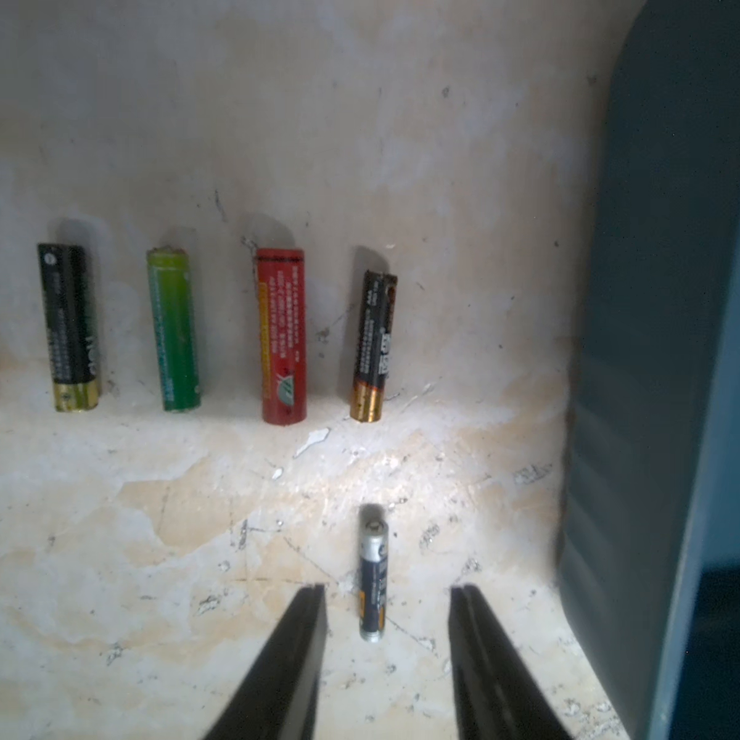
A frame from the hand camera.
Only counting the approach direction, the slim battery at (x=374, y=577) is forward of the fingertip plane by 35 mm.
The left-right offset of the slim battery at (x=374, y=577) with respect to the end effector is 9 mm to the left.
